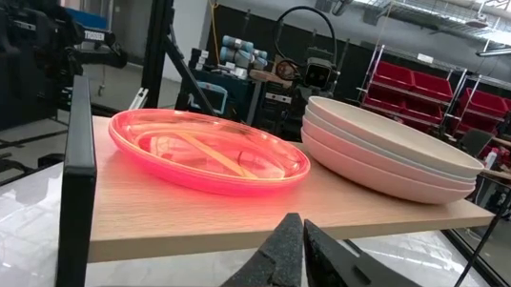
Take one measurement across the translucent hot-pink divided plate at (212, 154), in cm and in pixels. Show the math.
Real size ≈ 13.2 cm
Edge pixels: (108, 130), (304, 176)
Apparent size = sqrt((304 - 108)^2 + (176 - 130)^2) = 201 px
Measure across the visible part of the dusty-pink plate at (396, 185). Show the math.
Real size ≈ 14.3 cm
Edge pixels: (307, 149), (454, 200)
Apparent size = sqrt((454 - 307)^2 + (200 - 149)^2) = 156 px
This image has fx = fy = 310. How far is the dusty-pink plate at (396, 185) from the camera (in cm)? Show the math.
Depth = focal length * real size / apparent size = 310 * 14.3 / 156 = 28.4 cm
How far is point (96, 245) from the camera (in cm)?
12.6
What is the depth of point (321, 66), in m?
0.565
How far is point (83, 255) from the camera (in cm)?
12.3
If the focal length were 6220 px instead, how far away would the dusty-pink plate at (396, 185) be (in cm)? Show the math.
Depth = focal length * real size / apparent size = 6220 * 14.3 / 156 = 570.2 cm
